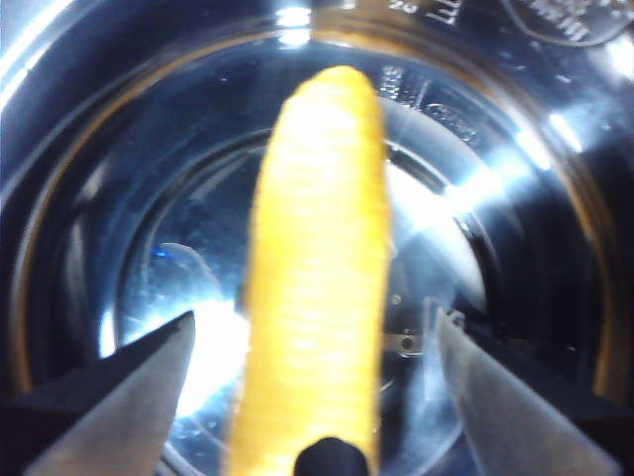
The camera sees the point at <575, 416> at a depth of 6.0 cm.
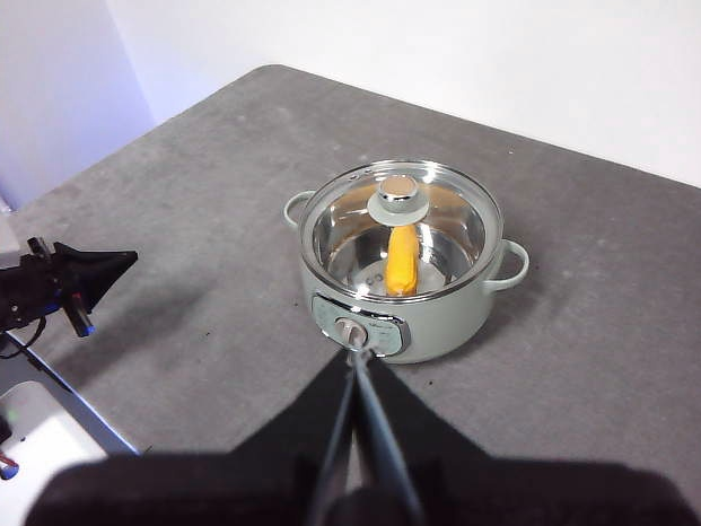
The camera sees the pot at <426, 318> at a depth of 53.4 cm.
